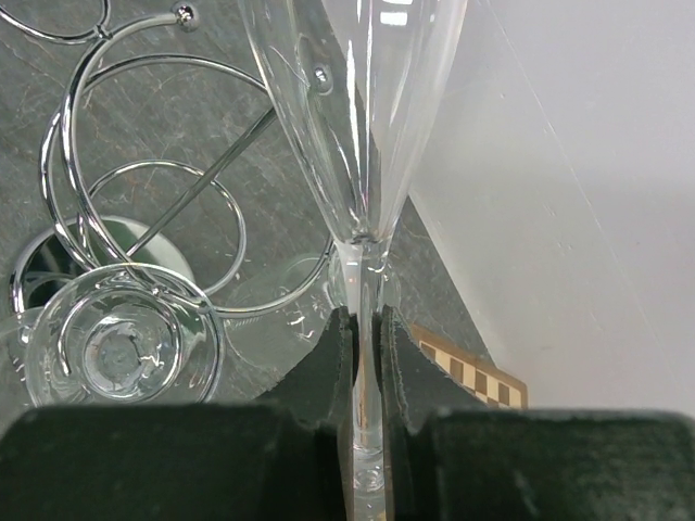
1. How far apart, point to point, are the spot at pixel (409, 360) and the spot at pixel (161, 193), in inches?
17.1 inches
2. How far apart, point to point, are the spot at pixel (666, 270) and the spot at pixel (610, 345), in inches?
5.4 inches
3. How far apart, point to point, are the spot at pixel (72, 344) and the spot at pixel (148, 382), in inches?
1.2 inches
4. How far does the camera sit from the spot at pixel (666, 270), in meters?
0.578 meters
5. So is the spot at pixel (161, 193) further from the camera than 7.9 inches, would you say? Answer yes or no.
yes
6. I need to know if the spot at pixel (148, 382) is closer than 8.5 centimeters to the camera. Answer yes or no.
no
